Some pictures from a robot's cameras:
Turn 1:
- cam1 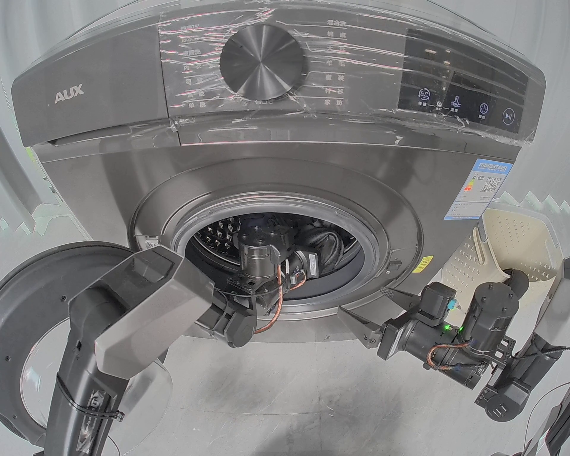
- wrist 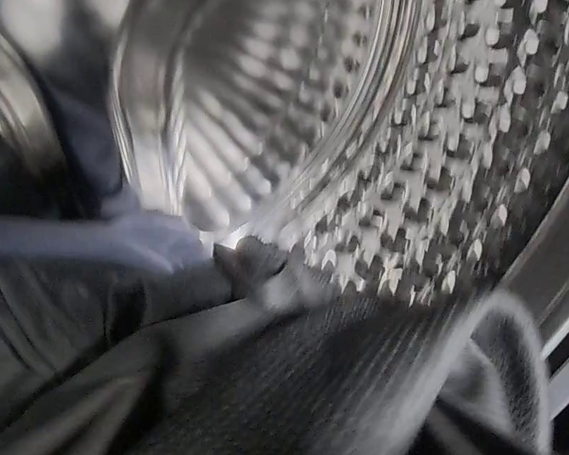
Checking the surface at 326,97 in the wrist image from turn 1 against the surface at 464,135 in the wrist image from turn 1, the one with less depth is the surface at 464,135 in the wrist image from turn 1.
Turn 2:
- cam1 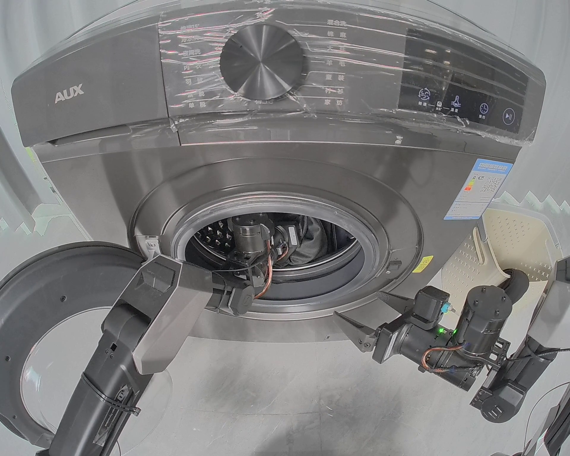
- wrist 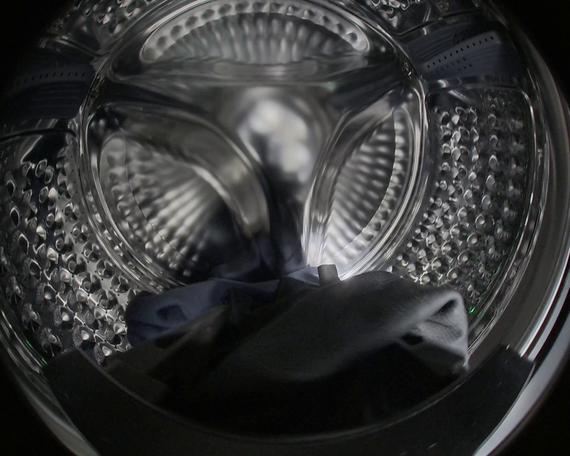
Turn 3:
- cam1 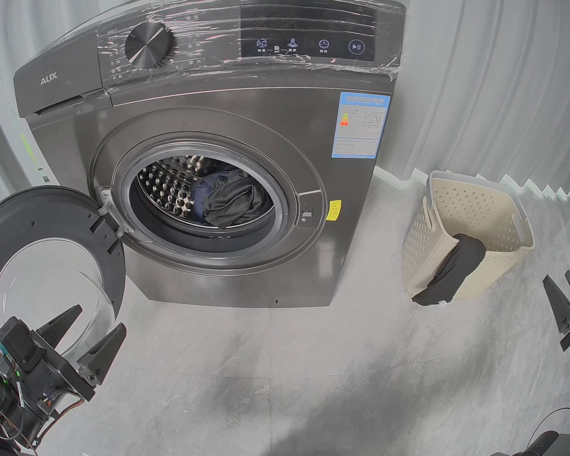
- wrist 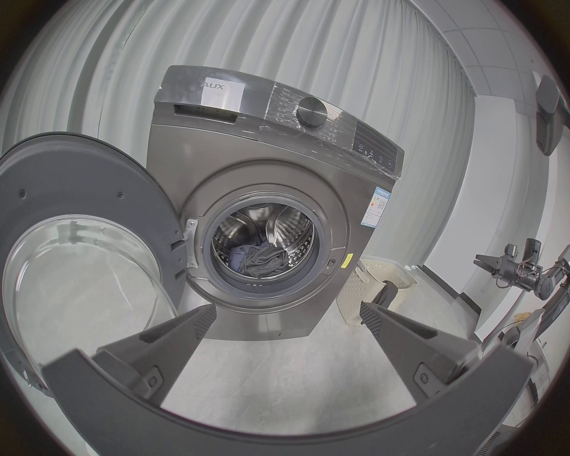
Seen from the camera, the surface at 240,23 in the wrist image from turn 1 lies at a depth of 21.6 cm.
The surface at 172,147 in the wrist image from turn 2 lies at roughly 12.1 cm from the camera.
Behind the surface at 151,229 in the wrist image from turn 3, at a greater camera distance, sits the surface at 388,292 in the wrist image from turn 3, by 40.1 cm.
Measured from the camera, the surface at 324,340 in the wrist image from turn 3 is 65.0 cm away.
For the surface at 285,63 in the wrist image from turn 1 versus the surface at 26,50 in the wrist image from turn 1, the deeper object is the surface at 285,63 in the wrist image from turn 1.
